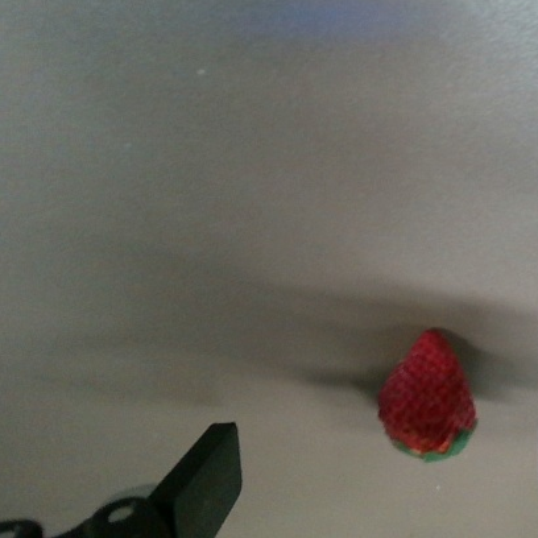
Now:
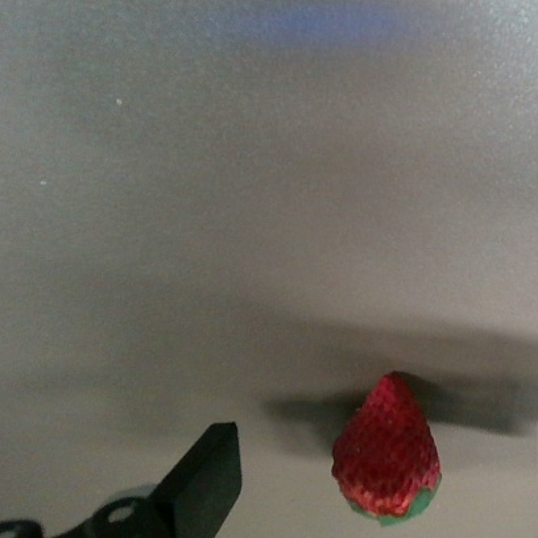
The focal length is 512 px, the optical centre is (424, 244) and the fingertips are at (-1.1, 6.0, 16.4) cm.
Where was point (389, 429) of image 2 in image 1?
[433, 376]
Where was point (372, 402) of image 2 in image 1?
[415, 353]
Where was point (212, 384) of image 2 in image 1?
[250, 352]
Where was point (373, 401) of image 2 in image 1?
[416, 352]
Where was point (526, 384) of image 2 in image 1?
[535, 356]
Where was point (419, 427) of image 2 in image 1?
[459, 376]
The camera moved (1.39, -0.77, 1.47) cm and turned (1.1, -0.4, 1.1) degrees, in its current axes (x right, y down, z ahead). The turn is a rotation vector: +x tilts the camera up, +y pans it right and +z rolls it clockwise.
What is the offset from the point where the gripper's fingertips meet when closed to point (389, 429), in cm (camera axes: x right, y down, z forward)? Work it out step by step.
Match in image 1: (433, 376)
Lens distortion: small
With the camera's turn undone = (433, 376) rotated by (-1.1, 0.4, -1.1) degrees = (439, 386)
Shift in x = 439 - 389 = 50 px
Pixels from centre = 439 - 424 = 15 px
Depth = (focal length * move right - pixels from centre * move ahead) / shift = (512 * 1.39 - 15 * 1.47) / 50 = (711.68 - 22.05) / 50 = 689.63 / 50 = 13.8 cm
Right of the camera = (x - centre x) * depth / focal length = (389 - 424) * 13.8 / 512 = -0.9 cm
Down from the camera = (y - centre y) * depth / focal length = (429 - 244) * 13.8 / 512 = 5.0 cm
From the fingertips = (right, down, depth) - fingertips = (-0.9, 5.0, 13.8) - (-1.1, 6.0, 16.4) = (0.2, -1.0, -2.6) cm
Between the fingers? maybe
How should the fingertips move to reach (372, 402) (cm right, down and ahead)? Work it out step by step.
Match in image 1: (415, 353)
Lens distortion: small
With the camera's turn undone = (415, 353) rotated by (-1.1, 0.4, -1.1) degrees = (421, 363)
Shift in x = 421 - 372 = 49 px
Pixels from centre = 421 - 424 = -3 px
Depth = (focal length * move right - pixels from centre * move ahead) / shift = (512 * 1.39 - (-3) * 1.47) / 49 = (711.68 - (-4.41)) / 49 = 716.09 / 49 = 14.6 cm
Right of the camera = (x - centre x) * depth / focal length = (372 - 424) * 14.6 / 512 = -1.5 cm
Down from the camera = (y - centre y) * depth / focal length = (402 - 244) * 14.6 / 512 = 4.5 cm
From the fingertips = (right, down, depth) - fingertips = (-1.5, 4.5, 14.6) - (-1.1, 6.0, 16.4) = (-0.4, -1.5, -1.8) cm
Between the fingers? maybe
